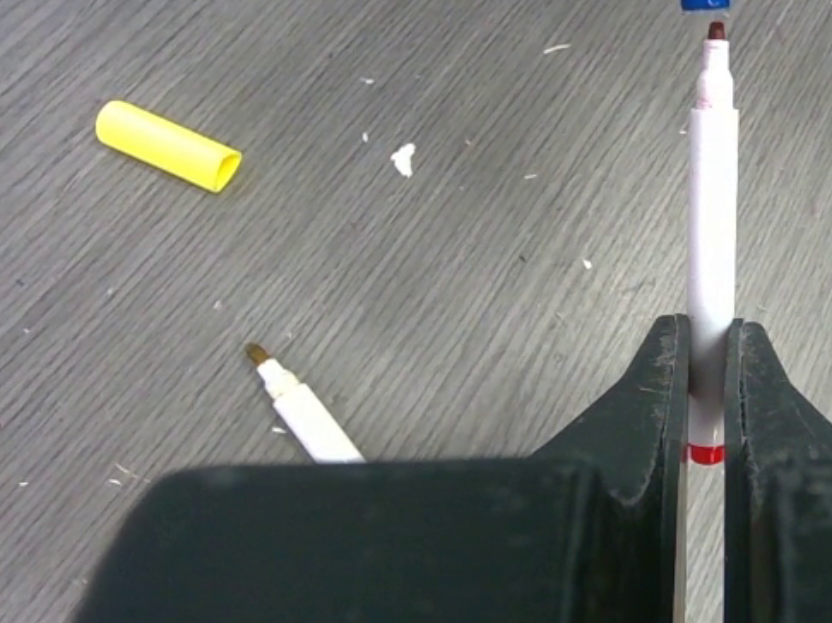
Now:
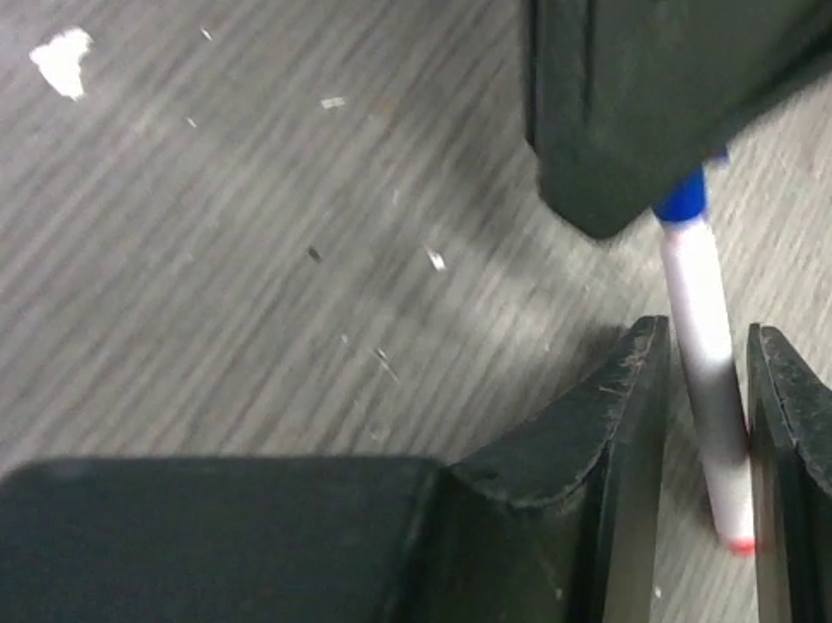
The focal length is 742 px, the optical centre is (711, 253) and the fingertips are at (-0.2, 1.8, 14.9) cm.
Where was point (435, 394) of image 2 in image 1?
[588, 340]
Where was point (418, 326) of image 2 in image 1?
[578, 299]
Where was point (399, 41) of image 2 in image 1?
[564, 143]
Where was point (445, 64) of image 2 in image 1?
[589, 154]
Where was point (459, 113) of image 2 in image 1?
[597, 181]
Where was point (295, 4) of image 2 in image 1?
[510, 124]
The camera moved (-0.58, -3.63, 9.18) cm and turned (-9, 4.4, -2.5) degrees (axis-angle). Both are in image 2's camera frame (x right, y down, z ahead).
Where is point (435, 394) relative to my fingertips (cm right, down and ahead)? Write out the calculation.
Same point in image 1: (588, 340)
Lens distortion: small
Corrected for the turn = (588, 340) rotated by (9, -4.4, 2.5) degrees = (528, 217)
Disparity in y = 217 - 394 = -177 px
Pixels from centre = 217 - 253 = -36 px
Depth = (focal length · move down - pixels from centre · move ahead) / disparity = (742 · (-3.63) - (-36) · 9.18) / (-177) = (-2693.46 - (-330.48)) / (-177) = -2362.98 / (-177) = 13.4 cm
Right of the camera = (x - centre x) · depth / focal length = (435 - 711) · 13.4 / 742 = -5.0 cm
Down from the camera = (y - centre y) · depth / focal length = (394 - 253) · 13.4 / 742 = 2.5 cm
Offset = (right, down, depth) - fingertips = (-5.0, 2.5, 13.4) - (-0.2, 1.8, 14.9) = (-4.8, 0.7, -1.5) cm
Would closing now pinch that exact spot? maybe
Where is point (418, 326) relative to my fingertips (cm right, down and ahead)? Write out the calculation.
Same point in image 1: (578, 299)
Lens distortion: small
Corrected for the turn = (578, 299) rotated by (9, -4.4, 2.5) degrees = (518, 175)
Disparity in y = 175 - 326 = -151 px
Pixels from centre = 175 - 253 = -78 px
Depth = (focal length · move down - pixels from centre · move ahead) / disparity = (742 · (-3.63) - (-78) · 9.18) / (-151) = (-2693.46 - (-716.04)) / (-151) = -1977.42 / (-151) = 13.1 cm
Right of the camera = (x - centre x) · depth / focal length = (418 - 711) · 13.1 / 742 = -5.2 cm
Down from the camera = (y - centre y) · depth / focal length = (326 - 253) · 13.1 / 742 = 1.3 cm
Offset = (right, down, depth) - fingertips = (-5.2, 1.3, 13.1) - (-0.2, 1.8, 14.9) = (-5.0, -0.5, -1.8) cm
Would closing now pinch that exact spot? no
